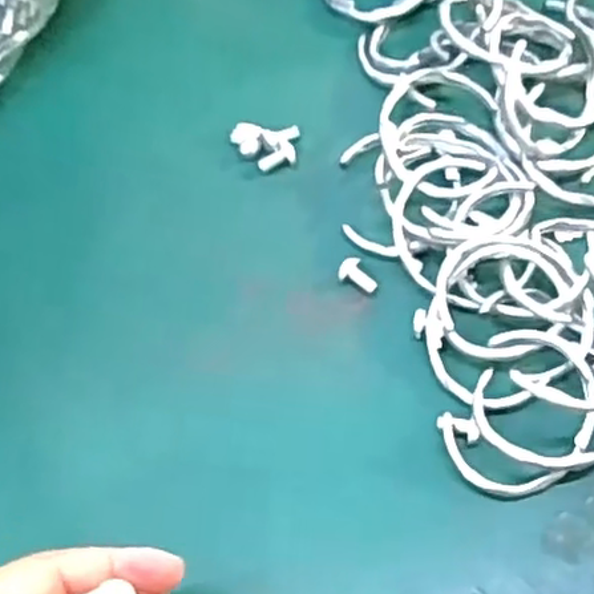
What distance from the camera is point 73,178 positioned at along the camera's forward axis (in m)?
0.428

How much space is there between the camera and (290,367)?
0.369 m

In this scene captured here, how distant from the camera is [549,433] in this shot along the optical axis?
331 millimetres

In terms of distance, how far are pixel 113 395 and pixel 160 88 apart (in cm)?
16.2

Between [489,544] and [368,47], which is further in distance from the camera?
[368,47]

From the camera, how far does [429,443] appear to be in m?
0.338

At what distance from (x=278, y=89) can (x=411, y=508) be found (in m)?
0.218

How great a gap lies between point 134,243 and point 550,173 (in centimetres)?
19.2

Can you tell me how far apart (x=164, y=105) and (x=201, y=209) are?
6.6 cm

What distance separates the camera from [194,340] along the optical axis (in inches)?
14.98

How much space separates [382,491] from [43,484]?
0.468 feet

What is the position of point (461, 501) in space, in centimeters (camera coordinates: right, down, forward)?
(6.5, 8.1, 32.4)

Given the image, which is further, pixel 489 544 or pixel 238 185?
pixel 238 185

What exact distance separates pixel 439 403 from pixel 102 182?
195 mm

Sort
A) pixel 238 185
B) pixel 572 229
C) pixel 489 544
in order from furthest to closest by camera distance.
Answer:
1. pixel 238 185
2. pixel 572 229
3. pixel 489 544

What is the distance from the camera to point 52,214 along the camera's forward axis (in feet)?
1.373

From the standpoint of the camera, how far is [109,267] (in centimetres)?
40.3

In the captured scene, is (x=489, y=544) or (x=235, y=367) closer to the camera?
(x=489, y=544)

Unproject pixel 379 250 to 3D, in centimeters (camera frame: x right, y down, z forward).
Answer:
(3.7, -2.0, 38.0)

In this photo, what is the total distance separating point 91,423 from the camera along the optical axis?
0.373 meters

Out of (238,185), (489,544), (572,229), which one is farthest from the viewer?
(238,185)

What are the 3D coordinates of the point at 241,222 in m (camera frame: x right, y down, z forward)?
(-0.024, -0.033, 0.402)

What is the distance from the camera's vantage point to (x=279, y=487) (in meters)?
0.346
